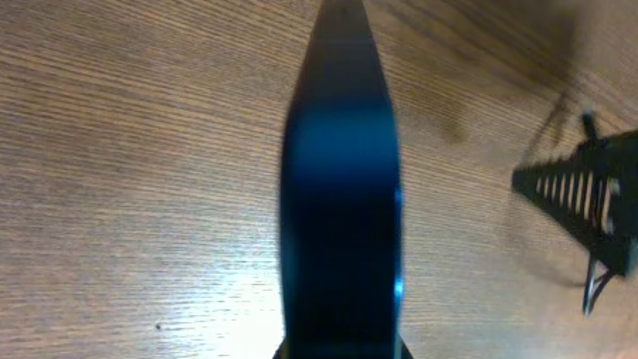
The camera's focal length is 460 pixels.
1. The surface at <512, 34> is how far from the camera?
I'd estimate 283 millimetres.
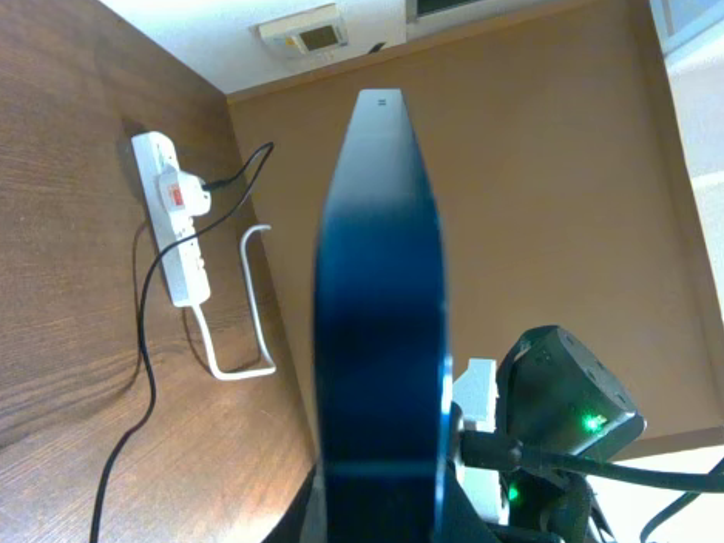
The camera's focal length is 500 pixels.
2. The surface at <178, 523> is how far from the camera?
I'd estimate 500 millimetres.
